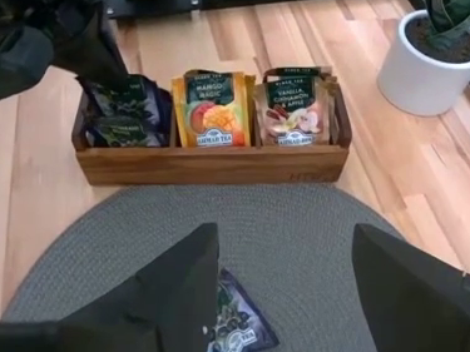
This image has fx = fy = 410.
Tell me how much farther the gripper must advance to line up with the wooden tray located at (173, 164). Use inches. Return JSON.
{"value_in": 10.1}
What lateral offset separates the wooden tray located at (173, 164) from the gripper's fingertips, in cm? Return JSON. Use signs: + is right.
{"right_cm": -8.4}
